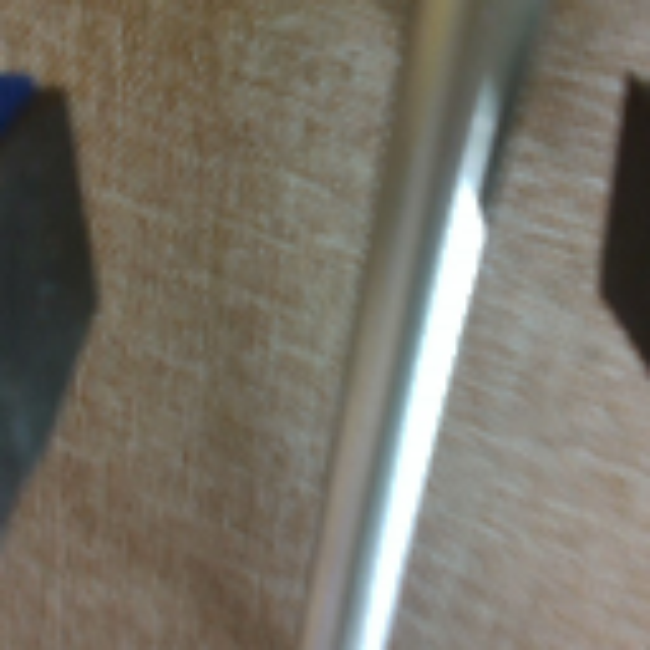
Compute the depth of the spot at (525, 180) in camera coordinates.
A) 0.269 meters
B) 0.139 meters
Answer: A
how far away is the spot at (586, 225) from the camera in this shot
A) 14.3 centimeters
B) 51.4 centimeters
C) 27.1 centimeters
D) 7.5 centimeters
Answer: C
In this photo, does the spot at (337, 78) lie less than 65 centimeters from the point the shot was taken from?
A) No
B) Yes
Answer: B
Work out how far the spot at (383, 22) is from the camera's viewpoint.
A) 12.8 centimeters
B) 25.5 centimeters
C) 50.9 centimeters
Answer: B
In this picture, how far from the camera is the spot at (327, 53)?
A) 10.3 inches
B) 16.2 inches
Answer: A
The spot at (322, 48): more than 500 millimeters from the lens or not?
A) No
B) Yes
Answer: A
